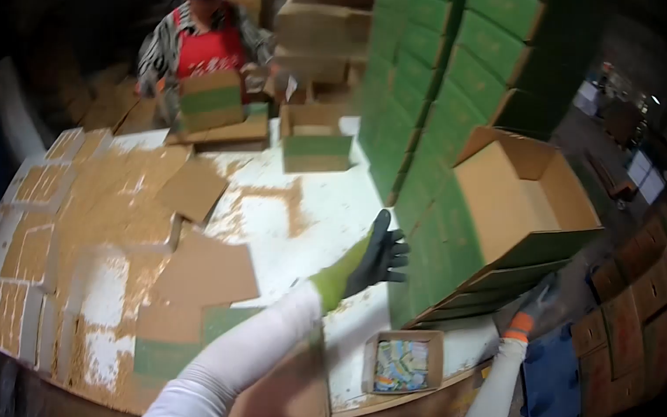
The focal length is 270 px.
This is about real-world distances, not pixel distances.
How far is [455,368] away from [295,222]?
0.699m

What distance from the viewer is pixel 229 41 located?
960mm

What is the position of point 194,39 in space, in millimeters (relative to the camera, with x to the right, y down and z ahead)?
(-591, -722, 875)

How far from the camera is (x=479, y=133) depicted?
14.57 inches

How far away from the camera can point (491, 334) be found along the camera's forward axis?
68.4cm

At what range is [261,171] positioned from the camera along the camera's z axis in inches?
39.98

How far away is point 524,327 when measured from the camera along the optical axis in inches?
14.32

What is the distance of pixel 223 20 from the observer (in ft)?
2.885

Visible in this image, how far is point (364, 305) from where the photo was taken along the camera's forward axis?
28.96 inches

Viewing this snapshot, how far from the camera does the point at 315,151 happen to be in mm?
966

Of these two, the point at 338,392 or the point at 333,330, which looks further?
the point at 333,330

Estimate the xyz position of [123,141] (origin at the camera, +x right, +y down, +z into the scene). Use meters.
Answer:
(-1.094, -0.331, 1.052)

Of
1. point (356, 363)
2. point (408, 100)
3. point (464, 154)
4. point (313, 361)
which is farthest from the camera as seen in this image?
point (408, 100)

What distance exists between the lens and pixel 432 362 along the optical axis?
56.3cm

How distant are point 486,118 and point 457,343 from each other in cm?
61.8

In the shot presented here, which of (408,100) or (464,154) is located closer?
(464,154)

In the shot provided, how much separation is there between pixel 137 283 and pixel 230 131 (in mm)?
690

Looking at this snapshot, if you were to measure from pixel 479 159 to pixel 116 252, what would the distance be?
1.007m

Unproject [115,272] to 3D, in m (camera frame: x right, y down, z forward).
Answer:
(-0.698, 0.231, 0.642)

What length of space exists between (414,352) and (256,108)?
46.36 inches

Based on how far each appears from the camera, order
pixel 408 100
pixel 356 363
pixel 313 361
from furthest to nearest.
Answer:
pixel 408 100 → pixel 356 363 → pixel 313 361

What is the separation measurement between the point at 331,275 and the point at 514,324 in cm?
36.2

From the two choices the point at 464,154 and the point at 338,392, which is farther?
the point at 338,392
